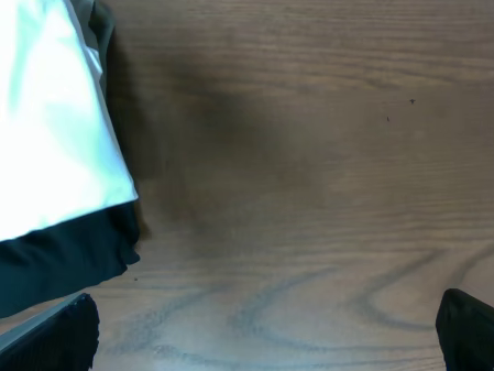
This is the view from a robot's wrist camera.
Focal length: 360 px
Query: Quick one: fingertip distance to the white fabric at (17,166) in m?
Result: 0.203 meters.
